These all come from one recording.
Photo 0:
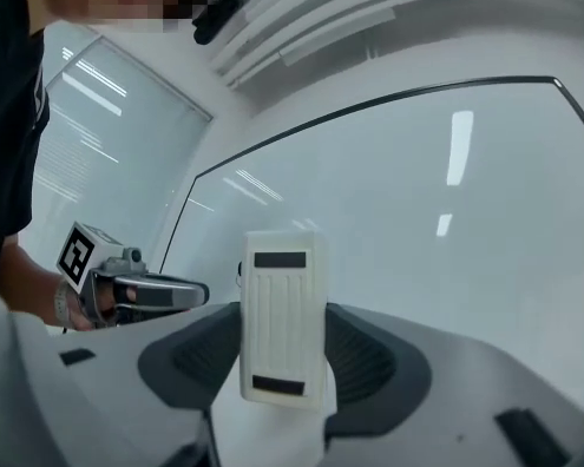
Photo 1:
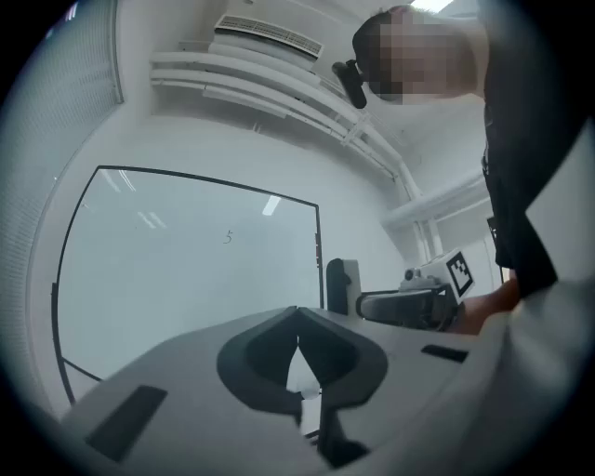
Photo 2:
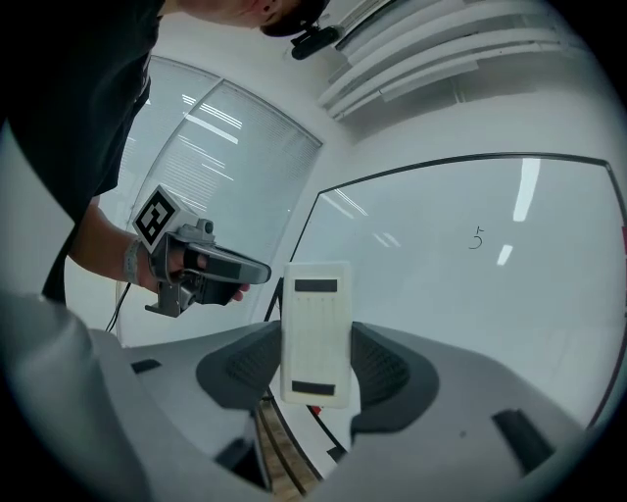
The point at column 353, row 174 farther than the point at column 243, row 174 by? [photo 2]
23.7 cm
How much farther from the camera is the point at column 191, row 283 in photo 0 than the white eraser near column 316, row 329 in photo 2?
8.3 cm
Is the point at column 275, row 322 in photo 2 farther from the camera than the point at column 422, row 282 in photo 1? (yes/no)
no
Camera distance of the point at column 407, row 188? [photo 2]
42.0 cm
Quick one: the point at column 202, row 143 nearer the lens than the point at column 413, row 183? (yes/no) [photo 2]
no
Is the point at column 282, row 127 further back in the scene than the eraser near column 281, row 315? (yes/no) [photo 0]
yes
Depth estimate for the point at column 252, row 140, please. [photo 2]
97.0 cm
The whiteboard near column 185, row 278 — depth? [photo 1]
40.1 cm
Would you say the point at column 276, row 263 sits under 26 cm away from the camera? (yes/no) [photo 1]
no
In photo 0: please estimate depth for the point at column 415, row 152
22.1 cm
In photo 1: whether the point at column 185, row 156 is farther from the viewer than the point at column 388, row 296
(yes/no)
yes
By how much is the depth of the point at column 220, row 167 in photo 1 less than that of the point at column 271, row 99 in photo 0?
47.5 cm
